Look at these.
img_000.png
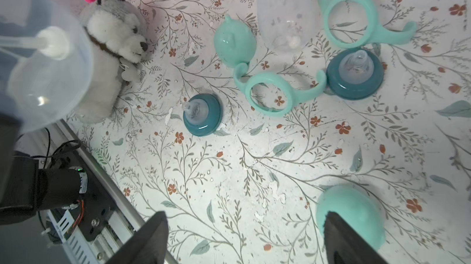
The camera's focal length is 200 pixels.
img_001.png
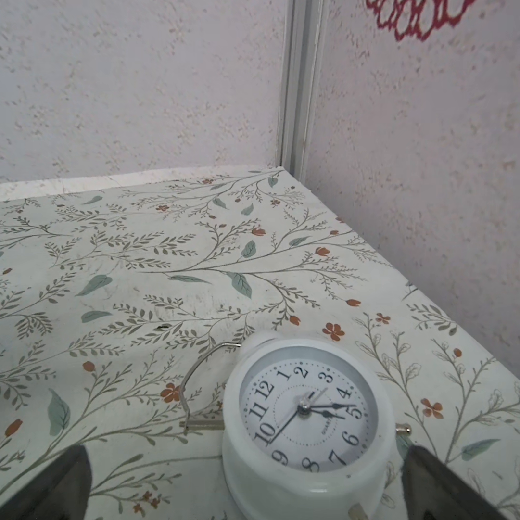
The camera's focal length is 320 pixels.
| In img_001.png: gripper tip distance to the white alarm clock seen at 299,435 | 6.5 centimeters. |
